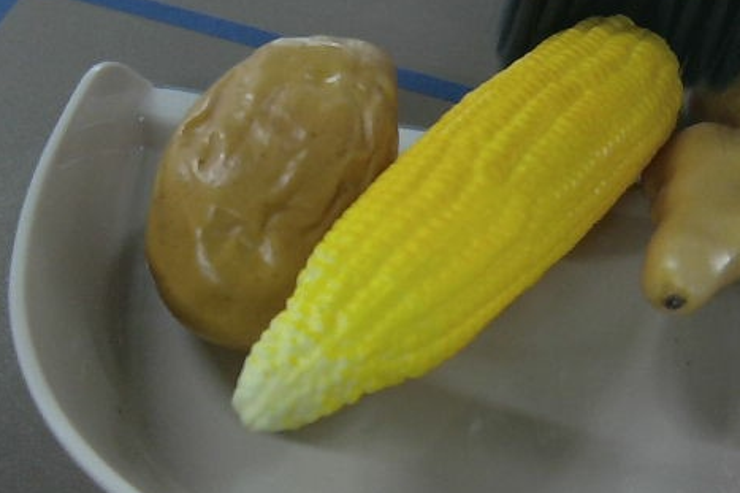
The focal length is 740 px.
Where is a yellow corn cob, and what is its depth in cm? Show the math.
Pixel: (487, 202)
Opposite edges: (391, 165), (514, 297)
Size in the image = √((514 − 391)² + (297 − 165)²) = 180 px
Actual size ≈ 4.6 cm
Distance = focal length × actual size / size in the image = 740 × 4.6 / 180 = 18.9 cm
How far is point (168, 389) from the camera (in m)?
0.200
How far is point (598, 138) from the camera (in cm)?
20.4
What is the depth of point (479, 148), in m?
0.191
